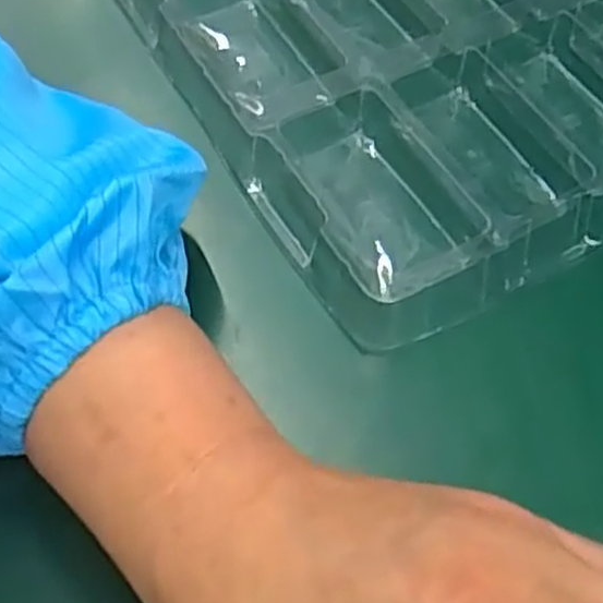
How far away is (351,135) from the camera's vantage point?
0.35 meters

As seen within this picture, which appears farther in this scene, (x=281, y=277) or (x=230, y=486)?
(x=281, y=277)

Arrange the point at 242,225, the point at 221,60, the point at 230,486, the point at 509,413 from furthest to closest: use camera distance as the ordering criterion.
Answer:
the point at 221,60 > the point at 242,225 > the point at 509,413 > the point at 230,486

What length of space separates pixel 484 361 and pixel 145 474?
14.2 centimetres

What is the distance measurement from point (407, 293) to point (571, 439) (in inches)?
3.09

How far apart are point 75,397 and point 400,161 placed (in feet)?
0.59

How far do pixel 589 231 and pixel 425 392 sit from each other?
9.4cm

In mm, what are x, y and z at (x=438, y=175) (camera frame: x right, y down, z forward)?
(58, -53, 345)

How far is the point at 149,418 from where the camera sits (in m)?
0.22

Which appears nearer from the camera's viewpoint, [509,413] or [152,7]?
[509,413]

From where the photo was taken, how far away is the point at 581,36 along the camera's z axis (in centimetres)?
38.8

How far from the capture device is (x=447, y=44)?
0.38 m

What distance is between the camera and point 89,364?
0.23 metres

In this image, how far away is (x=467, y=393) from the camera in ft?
1.00

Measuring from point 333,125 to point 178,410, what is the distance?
0.17m

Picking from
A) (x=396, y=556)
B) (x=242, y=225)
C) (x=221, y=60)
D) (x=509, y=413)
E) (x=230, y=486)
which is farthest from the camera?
(x=221, y=60)

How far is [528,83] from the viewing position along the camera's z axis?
1.218ft

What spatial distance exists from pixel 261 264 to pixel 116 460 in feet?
0.43

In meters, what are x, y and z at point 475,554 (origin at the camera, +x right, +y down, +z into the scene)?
(0.037, 0.053, 0.181)

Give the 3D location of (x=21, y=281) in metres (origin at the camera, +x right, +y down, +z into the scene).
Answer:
(-0.072, -0.006, 0.220)

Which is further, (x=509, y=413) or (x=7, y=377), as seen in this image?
(x=509, y=413)

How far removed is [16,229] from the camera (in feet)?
0.77

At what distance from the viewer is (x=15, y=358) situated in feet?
0.75
